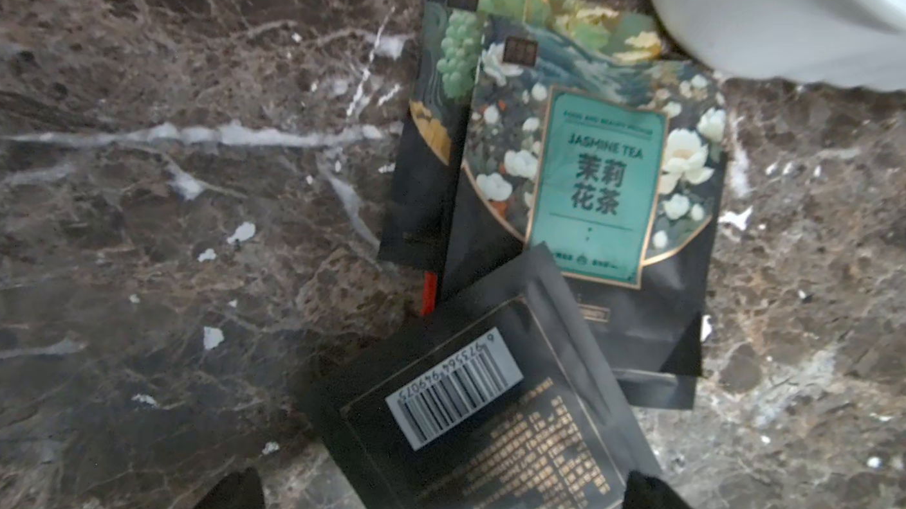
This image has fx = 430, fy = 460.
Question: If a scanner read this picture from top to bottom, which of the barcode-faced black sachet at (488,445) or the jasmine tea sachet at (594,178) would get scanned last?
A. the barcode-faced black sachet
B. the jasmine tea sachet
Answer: A. the barcode-faced black sachet

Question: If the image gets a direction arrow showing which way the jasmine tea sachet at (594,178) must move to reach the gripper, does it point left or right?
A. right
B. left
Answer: B. left

